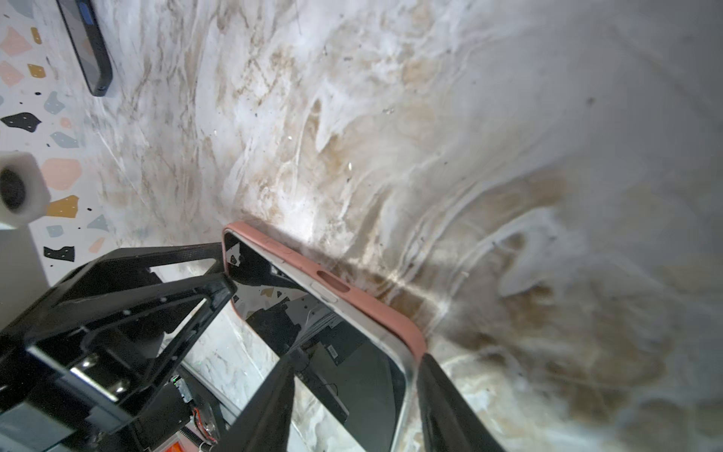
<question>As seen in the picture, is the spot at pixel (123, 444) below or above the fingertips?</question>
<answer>below</answer>
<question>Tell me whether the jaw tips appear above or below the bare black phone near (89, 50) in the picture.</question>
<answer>below</answer>
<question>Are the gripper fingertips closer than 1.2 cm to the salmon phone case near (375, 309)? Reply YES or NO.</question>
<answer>NO</answer>
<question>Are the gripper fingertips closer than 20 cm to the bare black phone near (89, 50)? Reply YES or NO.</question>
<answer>NO</answer>
